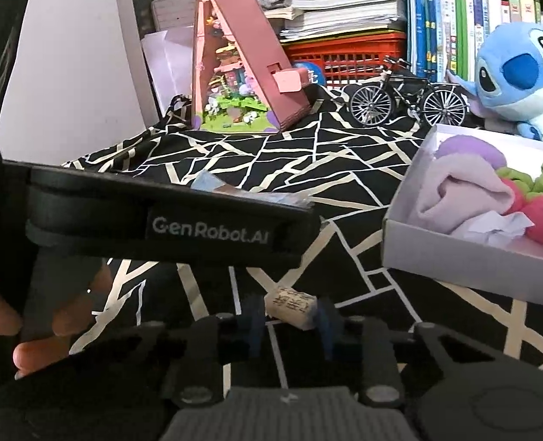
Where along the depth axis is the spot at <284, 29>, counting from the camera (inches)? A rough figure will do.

about 20 inches

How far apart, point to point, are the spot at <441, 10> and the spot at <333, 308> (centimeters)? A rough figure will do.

about 48 centimeters

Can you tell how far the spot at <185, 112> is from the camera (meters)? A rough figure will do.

about 0.59 meters

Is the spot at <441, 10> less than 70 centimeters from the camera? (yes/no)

yes

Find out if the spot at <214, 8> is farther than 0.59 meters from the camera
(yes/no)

no

